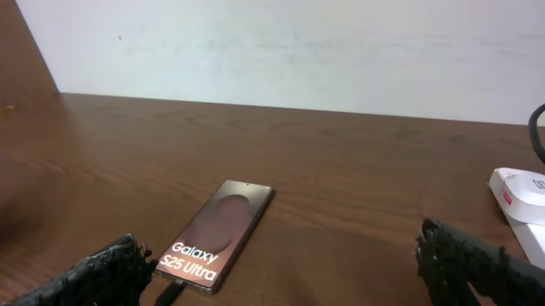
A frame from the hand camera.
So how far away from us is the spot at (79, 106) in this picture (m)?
0.77 meters
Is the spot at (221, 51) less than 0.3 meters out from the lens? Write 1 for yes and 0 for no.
0
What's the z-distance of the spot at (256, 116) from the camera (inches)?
24 inches
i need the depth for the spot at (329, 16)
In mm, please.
518 millimeters
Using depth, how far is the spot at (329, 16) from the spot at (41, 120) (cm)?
74 centimeters
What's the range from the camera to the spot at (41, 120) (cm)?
70 centimeters
